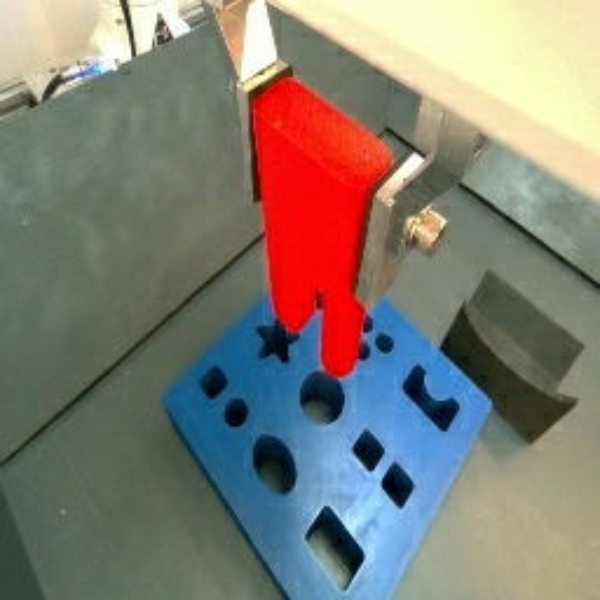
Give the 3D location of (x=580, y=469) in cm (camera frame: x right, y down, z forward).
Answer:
(30.1, 13.2, 38.2)

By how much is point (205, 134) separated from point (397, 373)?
30.6cm

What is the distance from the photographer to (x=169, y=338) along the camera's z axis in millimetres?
433

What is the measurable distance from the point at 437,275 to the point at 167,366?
0.356m

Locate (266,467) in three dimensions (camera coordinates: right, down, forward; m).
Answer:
(-0.027, 0.123, 0.364)

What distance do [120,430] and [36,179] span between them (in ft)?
0.664

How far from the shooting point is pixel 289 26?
46.8 cm

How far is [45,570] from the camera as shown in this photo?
0.319m

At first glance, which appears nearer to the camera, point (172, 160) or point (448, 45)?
point (448, 45)

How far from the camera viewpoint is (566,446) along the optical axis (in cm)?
39.3

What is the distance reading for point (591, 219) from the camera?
0.556 metres

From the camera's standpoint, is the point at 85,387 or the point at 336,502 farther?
the point at 85,387

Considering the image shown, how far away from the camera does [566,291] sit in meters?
0.492

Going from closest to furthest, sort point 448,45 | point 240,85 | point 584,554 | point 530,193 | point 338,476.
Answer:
point 448,45
point 240,85
point 338,476
point 584,554
point 530,193

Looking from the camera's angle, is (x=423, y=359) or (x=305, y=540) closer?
(x=305, y=540)

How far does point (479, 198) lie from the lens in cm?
57.2

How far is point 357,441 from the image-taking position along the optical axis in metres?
0.351

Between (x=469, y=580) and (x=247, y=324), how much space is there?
0.277 metres

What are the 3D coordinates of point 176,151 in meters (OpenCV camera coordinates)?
(-0.135, -0.133, 0.427)

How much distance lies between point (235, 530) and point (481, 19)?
0.350 meters

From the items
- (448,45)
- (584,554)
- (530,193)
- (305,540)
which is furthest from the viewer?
(530,193)

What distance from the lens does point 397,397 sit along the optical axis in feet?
1.174

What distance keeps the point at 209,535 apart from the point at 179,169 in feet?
0.984
